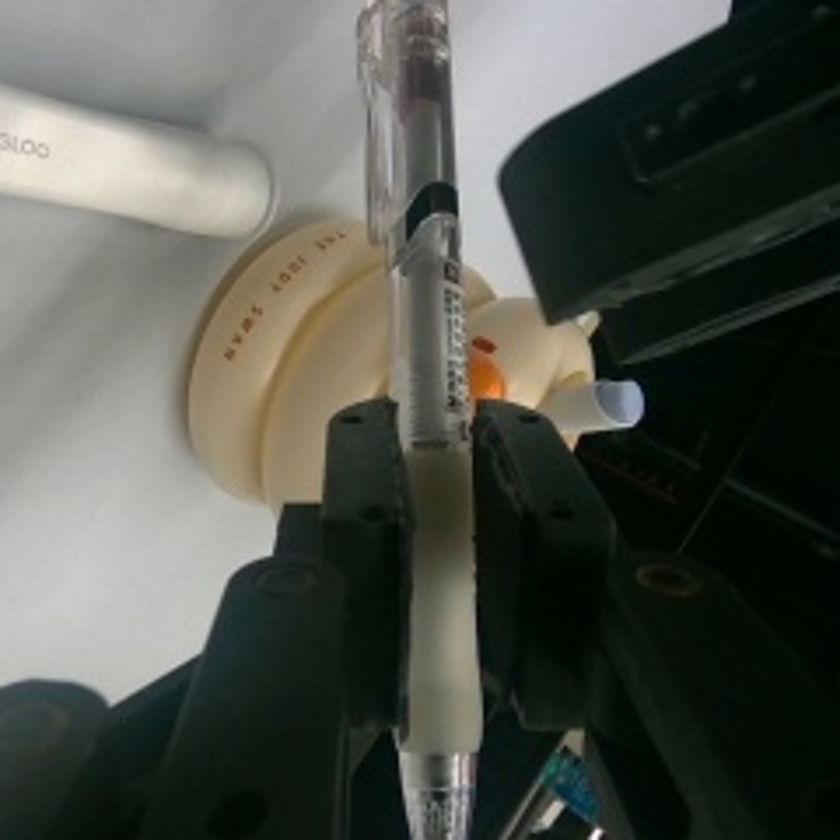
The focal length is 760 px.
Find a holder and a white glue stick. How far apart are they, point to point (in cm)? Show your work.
Holder: pixel (281, 376), depth: about 21.2 cm
White glue stick: pixel (61, 148), depth: about 14.6 cm
Difference across the image: about 5.4 cm
Depth difference = 21.2 - 14.6 = 6.6 cm
Distance = sqrt(difference across the image^2 + depth difference^2) = sqrt(5.4^2 + 6.6^2) = 8.5 cm
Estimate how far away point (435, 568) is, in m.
0.088
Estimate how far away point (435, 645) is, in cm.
8.3
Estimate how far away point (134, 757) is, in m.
0.058
